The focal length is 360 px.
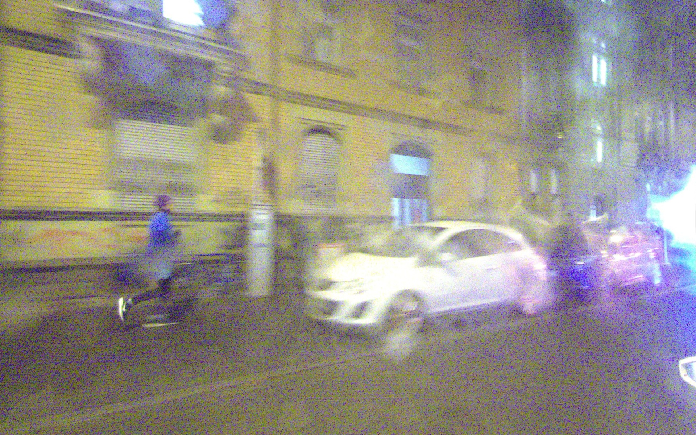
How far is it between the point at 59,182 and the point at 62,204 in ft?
1.15

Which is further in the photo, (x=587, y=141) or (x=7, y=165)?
(x=587, y=141)

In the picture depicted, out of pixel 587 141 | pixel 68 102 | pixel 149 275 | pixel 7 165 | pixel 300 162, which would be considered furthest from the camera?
pixel 587 141

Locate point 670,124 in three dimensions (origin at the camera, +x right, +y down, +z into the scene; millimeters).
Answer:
(16961, -4869, 18900)

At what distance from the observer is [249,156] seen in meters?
7.37

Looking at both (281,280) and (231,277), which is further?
(281,280)

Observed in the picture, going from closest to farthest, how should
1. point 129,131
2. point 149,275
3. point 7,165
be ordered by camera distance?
point 149,275
point 7,165
point 129,131

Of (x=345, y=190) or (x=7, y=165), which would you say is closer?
(x=7, y=165)

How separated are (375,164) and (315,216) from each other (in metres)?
2.14

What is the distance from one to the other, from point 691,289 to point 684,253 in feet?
20.7

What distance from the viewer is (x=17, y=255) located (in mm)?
5508

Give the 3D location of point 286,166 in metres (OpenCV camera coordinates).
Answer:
(-1.41, -1.15, 7.91)

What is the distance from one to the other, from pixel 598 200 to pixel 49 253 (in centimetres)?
1876

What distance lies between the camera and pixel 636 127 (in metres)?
17.3

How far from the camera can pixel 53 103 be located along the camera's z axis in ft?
18.9

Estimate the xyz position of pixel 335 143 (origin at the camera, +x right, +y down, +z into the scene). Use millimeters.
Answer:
(-375, -1816, 8771)

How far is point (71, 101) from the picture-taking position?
5848 millimetres

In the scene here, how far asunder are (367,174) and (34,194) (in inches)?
253

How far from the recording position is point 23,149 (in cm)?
557

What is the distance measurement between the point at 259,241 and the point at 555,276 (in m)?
6.00

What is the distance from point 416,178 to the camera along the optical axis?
1014 cm

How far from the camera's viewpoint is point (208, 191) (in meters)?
6.95

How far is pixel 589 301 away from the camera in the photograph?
6.75 m
